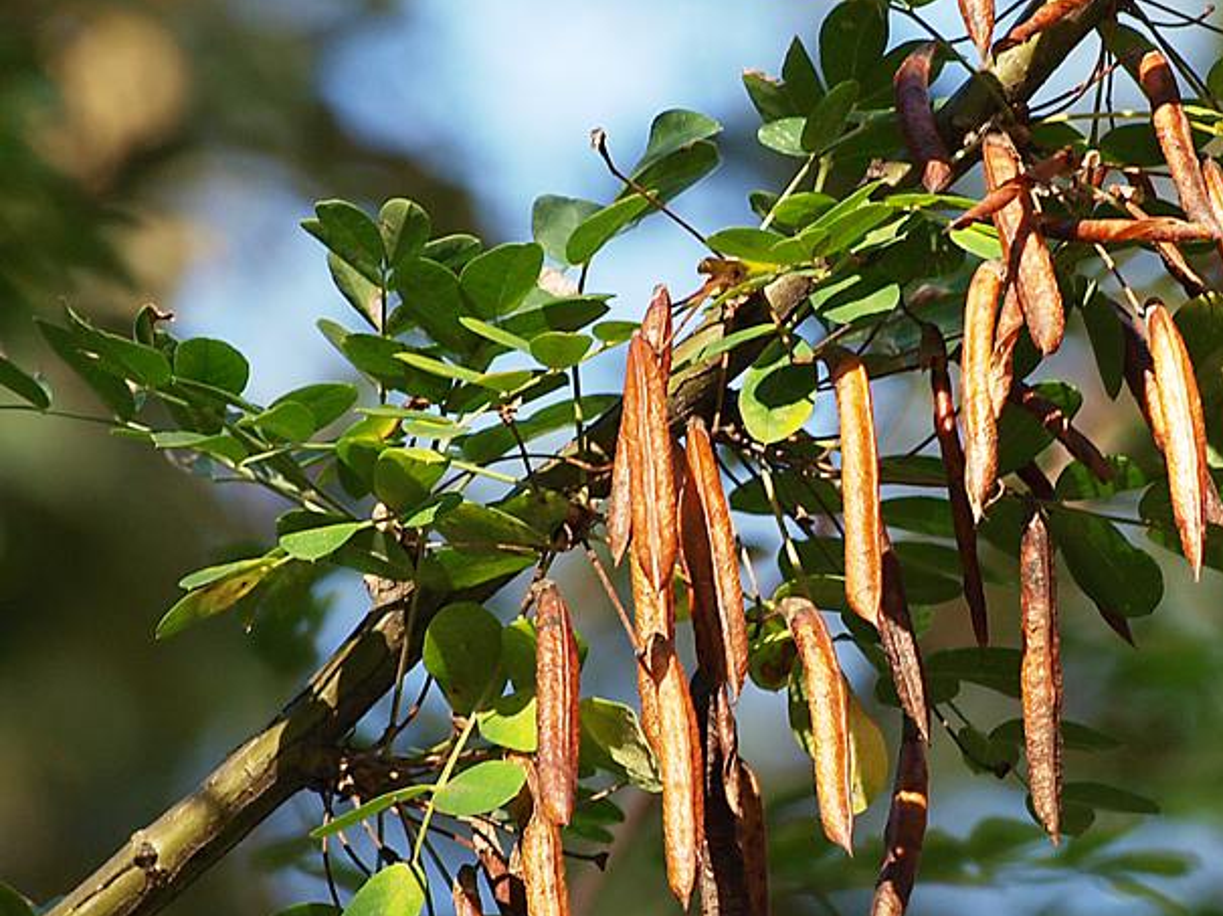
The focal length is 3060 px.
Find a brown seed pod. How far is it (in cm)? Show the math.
Pixel: (1042, 674)
Endpoints: (1033, 516), (1054, 840)
Span in the image = sqrt((1054 - 1033)^2 + (840 - 516)^2) = 325 px
Real span ≈ 4.6 cm
Distance = focal length * real span / span in the image = 3060 * 4.6 / 325 = 43.3 cm
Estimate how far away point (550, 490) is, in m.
0.457
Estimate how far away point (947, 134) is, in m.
0.456
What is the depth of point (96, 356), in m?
0.460
